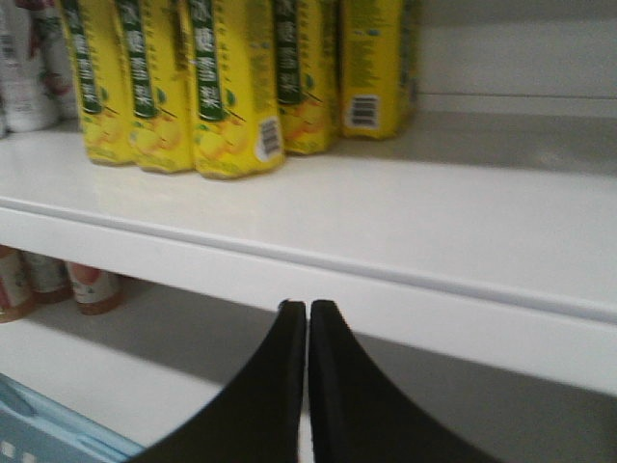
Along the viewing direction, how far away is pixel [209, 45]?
309 millimeters
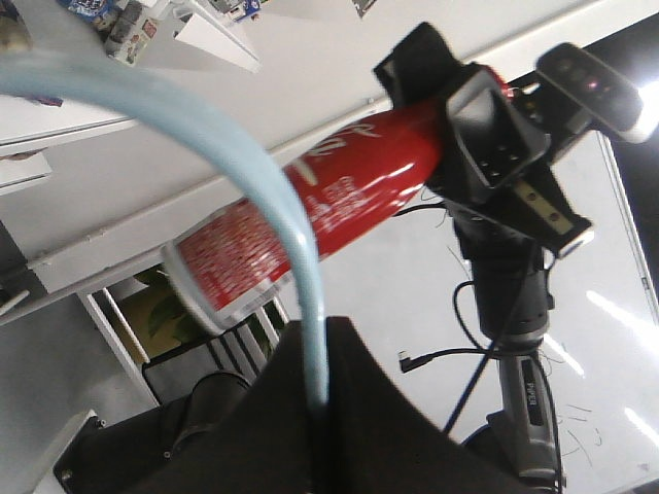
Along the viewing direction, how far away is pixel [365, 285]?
1238 millimeters
